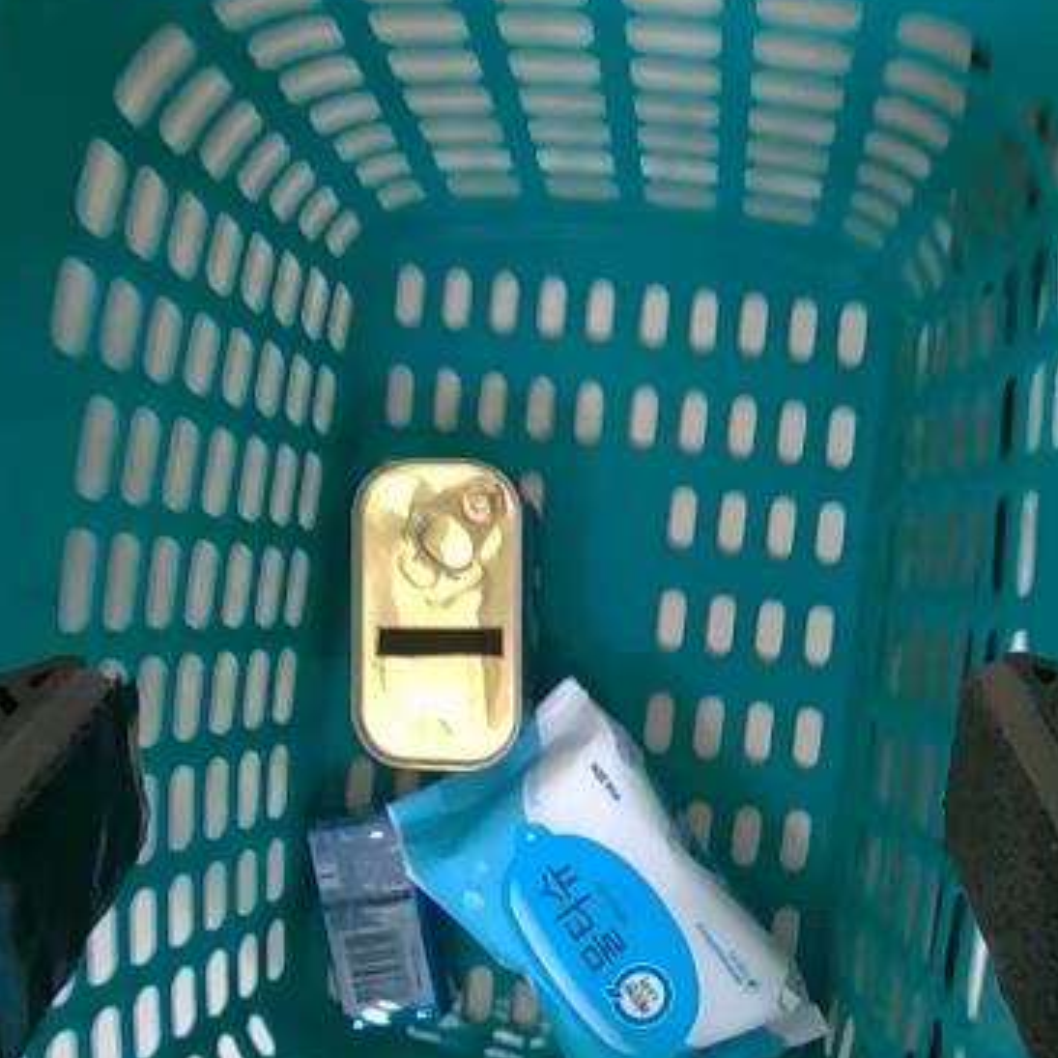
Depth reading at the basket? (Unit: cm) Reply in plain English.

The camera's distance to the basket comes out to 41.2 cm.

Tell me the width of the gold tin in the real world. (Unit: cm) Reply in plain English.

The gold tin is roughly 5.6 cm across.

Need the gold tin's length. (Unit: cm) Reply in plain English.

The estimate for the length of the gold tin is 10.4 cm.

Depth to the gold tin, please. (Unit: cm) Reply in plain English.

The gold tin appears at a camera distance of 37.6 cm.

